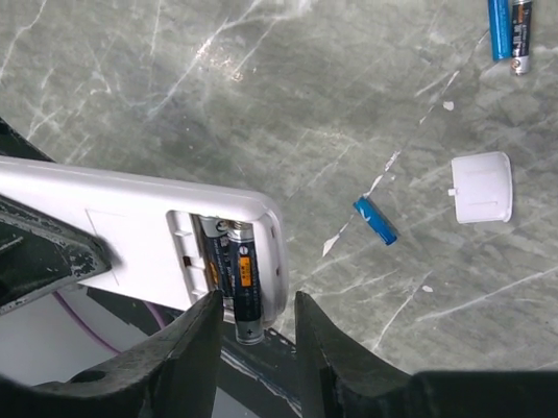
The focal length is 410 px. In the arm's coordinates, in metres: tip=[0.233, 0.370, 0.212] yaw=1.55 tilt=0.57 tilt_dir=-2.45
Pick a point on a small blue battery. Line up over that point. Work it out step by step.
Small blue battery: at (364, 207)
Where the gripper would land: (256, 298)
Gap right in the picture ≈ 0.003 m
Gap up in the picture ≈ -0.029 m (measured in the arm's xy plane; from this camera angle, the point appears above the landing spot)
Picture right, in the arm's axes = (cos(yaw), sin(yaw)) = (cos(1.55), sin(1.55)) = (0.021, 1.000)
Picture up, in the arm's axes = (-sin(yaw), cos(yaw)) = (-1.000, 0.021)
Move = gap right * picture right + gap up * picture up = 0.003 * (0.021, 1.000) + (-0.029) * (-1.000, 0.021) = (0.029, 0.002) m
Goal = tip + move = (0.233, 0.370) + (0.029, 0.002) = (0.262, 0.372) m
Distance to move = sqrt(0.029^2 + 0.002^2) = 0.029 m
Lined up already (within 0.02 m)? 0.029 >= 0.02, so no
